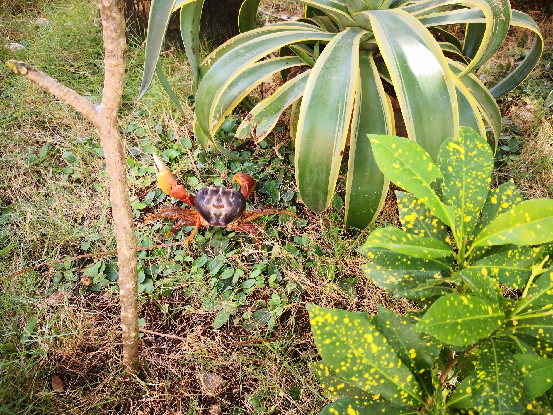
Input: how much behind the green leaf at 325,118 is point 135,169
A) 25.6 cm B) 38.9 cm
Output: A) 25.6 cm
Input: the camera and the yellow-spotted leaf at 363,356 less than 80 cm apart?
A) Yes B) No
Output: A) Yes
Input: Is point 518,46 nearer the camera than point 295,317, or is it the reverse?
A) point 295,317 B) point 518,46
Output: A) point 295,317
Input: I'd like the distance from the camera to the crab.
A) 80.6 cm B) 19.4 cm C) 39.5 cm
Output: A) 80.6 cm
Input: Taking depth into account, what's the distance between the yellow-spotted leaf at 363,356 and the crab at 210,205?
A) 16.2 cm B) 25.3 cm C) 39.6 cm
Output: C) 39.6 cm
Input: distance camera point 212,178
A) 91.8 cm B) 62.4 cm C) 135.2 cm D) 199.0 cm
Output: A) 91.8 cm
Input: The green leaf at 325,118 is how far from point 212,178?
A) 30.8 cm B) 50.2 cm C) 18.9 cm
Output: A) 30.8 cm
